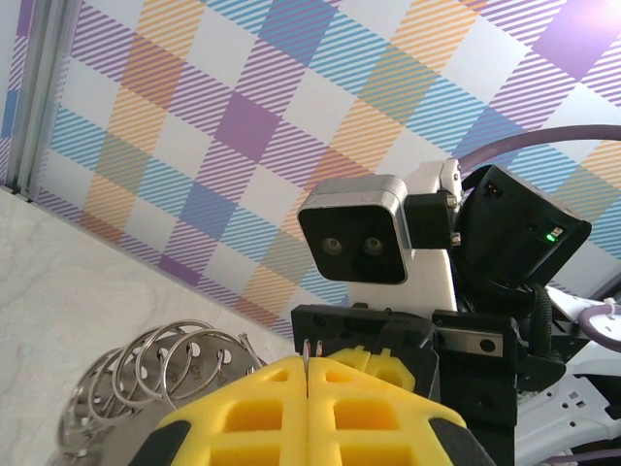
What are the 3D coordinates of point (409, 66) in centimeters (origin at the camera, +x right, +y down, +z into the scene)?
(15.6, -24.9, 56.3)

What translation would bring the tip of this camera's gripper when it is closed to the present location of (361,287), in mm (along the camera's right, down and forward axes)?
(27, -9, 95)

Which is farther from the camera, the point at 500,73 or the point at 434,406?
the point at 500,73

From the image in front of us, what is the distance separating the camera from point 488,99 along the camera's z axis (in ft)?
1.86

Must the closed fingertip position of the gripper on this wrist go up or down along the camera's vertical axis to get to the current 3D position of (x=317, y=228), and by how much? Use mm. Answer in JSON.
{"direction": "up", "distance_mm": 38}

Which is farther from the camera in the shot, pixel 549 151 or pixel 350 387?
pixel 549 151

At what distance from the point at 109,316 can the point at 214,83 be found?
39.7 cm

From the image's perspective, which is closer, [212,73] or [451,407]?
[451,407]

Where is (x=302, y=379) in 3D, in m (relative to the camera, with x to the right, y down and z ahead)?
(-0.001, 0.030, 0.078)

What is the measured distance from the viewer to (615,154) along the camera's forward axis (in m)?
0.58

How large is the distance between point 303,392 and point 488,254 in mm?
176

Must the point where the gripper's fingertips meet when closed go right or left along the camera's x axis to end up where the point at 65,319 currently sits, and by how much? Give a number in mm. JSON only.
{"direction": "left", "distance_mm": 335}

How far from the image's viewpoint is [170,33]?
1.926 feet

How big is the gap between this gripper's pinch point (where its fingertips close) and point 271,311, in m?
0.70

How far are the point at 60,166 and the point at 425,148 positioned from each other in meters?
0.66

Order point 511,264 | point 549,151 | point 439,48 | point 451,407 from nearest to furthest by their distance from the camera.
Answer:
point 451,407 < point 511,264 < point 439,48 < point 549,151

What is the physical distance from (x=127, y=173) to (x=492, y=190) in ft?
2.15

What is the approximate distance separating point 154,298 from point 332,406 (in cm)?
63.0

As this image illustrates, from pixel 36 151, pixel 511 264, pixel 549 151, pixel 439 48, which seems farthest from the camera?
pixel 36 151

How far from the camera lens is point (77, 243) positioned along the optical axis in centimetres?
64.9

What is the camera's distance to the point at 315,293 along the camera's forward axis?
750 mm

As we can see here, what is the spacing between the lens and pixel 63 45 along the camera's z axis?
1.988 ft

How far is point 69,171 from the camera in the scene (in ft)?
2.34

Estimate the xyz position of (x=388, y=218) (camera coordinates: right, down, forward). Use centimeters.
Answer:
(3.2, -0.6, 14.5)

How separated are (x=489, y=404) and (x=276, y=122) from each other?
1.786 feet

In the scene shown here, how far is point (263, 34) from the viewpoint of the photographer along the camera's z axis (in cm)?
57.0

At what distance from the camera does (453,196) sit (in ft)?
0.48
